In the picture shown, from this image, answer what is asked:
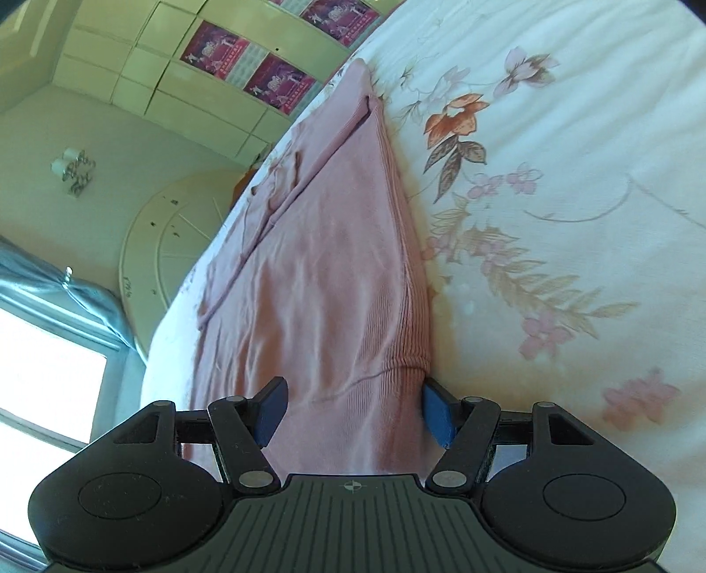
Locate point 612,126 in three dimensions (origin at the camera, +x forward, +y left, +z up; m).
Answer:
(0.106, -0.126, 0.088)

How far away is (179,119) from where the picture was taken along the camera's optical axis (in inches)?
83.05

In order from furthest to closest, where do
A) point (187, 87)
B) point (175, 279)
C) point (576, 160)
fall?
1. point (187, 87)
2. point (175, 279)
3. point (576, 160)

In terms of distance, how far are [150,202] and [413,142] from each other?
196.6 centimetres

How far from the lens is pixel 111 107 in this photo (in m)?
1.799

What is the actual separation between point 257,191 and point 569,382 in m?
0.667

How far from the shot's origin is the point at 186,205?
6.060 ft

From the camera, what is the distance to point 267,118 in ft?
7.509

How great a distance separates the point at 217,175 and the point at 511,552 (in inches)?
103.29

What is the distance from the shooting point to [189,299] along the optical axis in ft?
2.813

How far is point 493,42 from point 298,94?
8.198 feet

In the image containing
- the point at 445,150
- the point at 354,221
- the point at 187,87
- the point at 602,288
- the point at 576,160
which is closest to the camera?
the point at 602,288

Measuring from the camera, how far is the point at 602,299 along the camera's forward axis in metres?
0.100

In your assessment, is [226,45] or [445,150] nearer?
[445,150]

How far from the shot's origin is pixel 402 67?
319 mm

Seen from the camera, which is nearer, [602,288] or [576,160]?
[602,288]

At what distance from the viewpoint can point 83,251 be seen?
4.136 ft

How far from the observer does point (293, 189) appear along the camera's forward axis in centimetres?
42.4

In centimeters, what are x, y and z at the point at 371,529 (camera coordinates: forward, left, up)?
(4.7, -0.3, -3.8)

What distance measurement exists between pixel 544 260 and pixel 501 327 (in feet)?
0.117

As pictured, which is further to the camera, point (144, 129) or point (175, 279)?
point (144, 129)

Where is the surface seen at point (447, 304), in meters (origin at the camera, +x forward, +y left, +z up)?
(0.165, -0.048, 0.001)

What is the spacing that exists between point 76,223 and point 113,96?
4.689 feet
